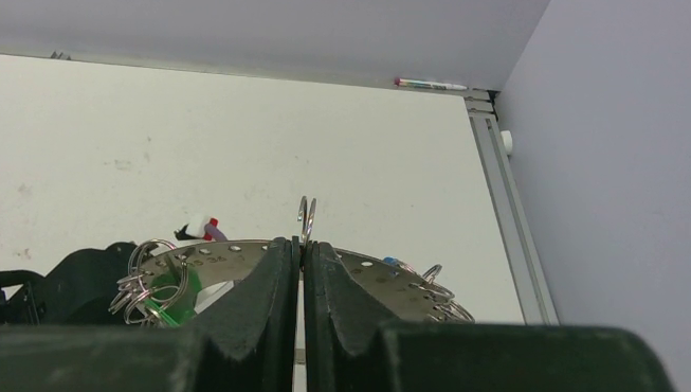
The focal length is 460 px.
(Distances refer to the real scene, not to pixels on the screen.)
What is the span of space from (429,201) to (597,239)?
20.3 cm

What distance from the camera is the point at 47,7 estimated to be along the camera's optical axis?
2.202ft

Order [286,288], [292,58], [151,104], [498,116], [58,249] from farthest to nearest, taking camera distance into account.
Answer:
1. [498,116]
2. [292,58]
3. [151,104]
4. [58,249]
5. [286,288]

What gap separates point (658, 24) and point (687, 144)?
5.36 inches

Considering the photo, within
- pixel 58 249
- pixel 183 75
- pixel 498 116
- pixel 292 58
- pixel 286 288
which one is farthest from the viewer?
pixel 498 116

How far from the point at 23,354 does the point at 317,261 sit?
86 millimetres

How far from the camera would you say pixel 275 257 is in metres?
0.117

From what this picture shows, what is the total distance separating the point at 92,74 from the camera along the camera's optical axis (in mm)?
687

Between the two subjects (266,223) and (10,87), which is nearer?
(266,223)

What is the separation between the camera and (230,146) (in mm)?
644

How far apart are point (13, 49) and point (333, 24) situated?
1.742 ft

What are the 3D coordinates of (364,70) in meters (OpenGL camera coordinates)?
(0.032, 0.217, -0.796)

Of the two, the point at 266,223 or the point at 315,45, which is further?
the point at 315,45

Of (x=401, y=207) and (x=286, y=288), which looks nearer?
(x=286, y=288)

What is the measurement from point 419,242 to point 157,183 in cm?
34.9

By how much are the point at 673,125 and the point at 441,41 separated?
1.222ft

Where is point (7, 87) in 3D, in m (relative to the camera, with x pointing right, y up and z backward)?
(-0.508, 0.163, -0.644)

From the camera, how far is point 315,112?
713 mm

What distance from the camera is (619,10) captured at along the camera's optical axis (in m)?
0.557

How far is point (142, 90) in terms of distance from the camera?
68.3 cm

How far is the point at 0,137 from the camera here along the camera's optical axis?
0.588m

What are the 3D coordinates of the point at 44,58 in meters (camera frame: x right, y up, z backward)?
(-0.482, 0.220, -0.692)

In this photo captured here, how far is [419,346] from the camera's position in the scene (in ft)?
0.110
